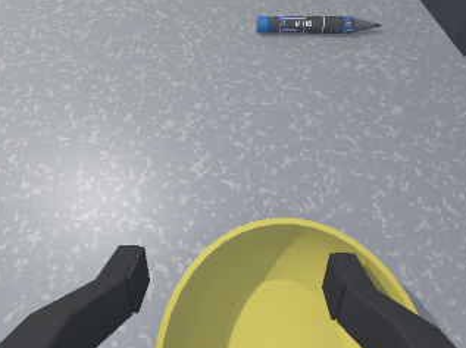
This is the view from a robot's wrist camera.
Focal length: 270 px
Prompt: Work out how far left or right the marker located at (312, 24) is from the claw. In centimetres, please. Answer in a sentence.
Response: Compared with the fingertips, the marker located at (312, 24) sits off to the side by 6.4cm to the right.

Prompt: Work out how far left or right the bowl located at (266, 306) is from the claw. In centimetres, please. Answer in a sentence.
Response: Compared with the fingertips, the bowl located at (266, 306) sits off to the side by 1.6cm to the right.

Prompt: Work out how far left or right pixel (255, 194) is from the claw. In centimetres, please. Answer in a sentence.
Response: Compared with the fingertips, pixel (255, 194) sits off to the side by 1.1cm to the right.

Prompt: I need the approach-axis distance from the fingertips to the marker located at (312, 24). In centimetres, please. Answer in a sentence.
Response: The fingertips would draw level with the marker located at (312, 24) after a forward move of 17.7cm.

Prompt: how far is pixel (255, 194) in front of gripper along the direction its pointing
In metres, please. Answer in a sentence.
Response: Pixel (255, 194) lies ahead of the gripper tips, along the gripper axis, by 0.059m.

